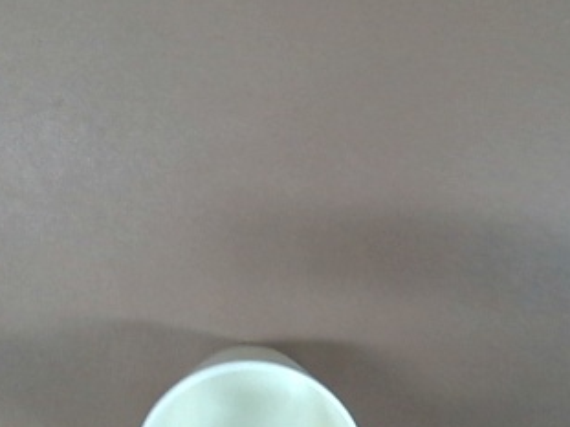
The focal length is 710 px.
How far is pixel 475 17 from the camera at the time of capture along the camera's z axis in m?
0.311

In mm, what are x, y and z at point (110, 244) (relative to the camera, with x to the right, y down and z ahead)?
(-74, 14, 302)

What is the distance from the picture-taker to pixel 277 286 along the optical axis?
30.6 cm

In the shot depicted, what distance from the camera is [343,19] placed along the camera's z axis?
0.307 m

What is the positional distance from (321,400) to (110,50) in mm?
168

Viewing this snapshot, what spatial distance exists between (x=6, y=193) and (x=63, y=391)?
8.8 cm

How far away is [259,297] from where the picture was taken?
30.6 centimetres

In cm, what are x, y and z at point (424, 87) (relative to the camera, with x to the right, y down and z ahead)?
(5.9, -5.3, 30.9)

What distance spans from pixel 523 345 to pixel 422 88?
0.398 ft

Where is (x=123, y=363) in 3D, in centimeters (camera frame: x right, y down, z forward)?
(-7.0, 6.5, 30.3)

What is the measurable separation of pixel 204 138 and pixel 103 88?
0.046 meters

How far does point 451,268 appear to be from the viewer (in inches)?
12.24

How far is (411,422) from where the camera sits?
0.311 m

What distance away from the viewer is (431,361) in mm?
311

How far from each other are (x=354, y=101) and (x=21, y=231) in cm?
15.2

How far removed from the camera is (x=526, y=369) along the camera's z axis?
314 mm

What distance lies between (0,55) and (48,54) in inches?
0.77

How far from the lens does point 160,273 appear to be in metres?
0.303
